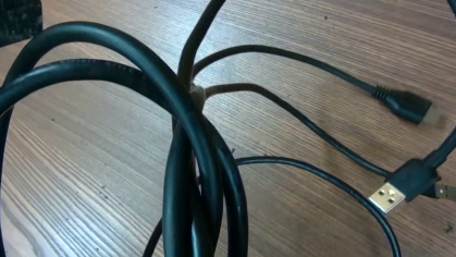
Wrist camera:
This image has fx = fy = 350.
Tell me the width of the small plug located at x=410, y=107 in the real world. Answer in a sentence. The span of the small plug located at x=410, y=107 from edge to edge is 2.2 cm.
